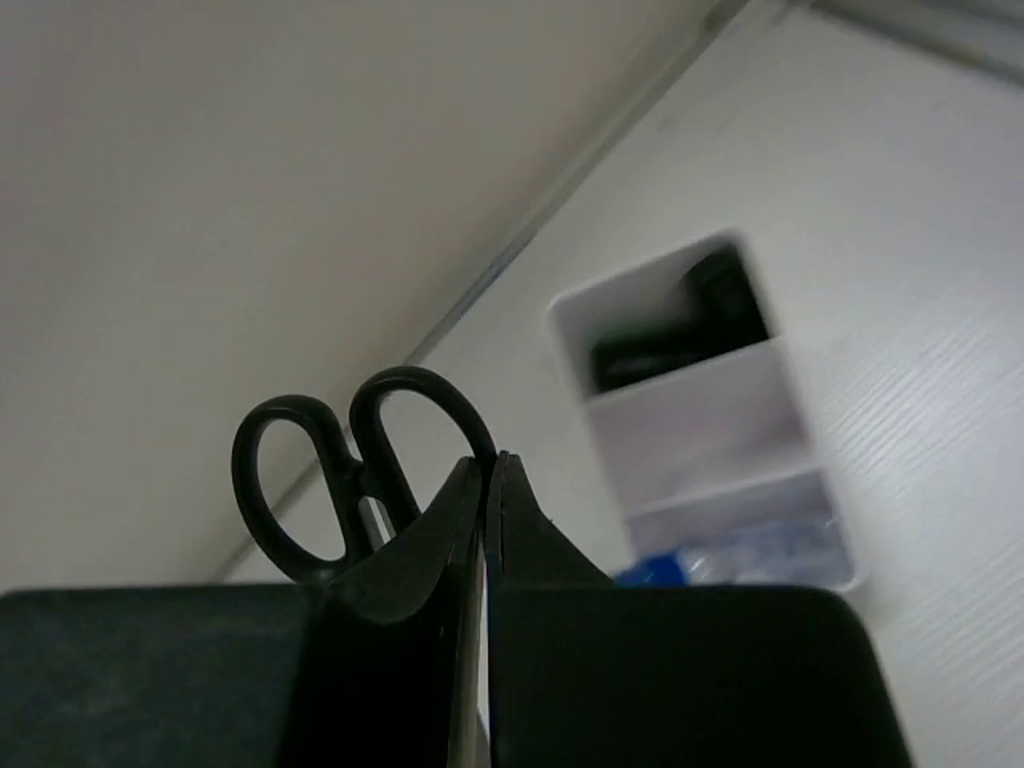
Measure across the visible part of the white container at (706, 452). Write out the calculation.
Real size ≈ 9.3 cm
Opposite edges: (607, 478), (798, 406)
Size in pixels = √((798 − 607)² + (478 − 406)²) = 204 px
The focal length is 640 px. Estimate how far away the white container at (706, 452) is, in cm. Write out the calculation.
Distance = focal length × real size / size in pixels = 640 × 9.3 / 204 = 29.2 cm
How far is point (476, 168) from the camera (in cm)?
46.6
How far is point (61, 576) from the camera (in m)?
0.516
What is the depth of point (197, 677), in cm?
3.1
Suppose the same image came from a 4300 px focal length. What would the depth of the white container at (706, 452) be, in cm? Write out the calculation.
Distance = focal length × real size / size in pixels = 4300 × 9.3 / 204 = 196.0 cm
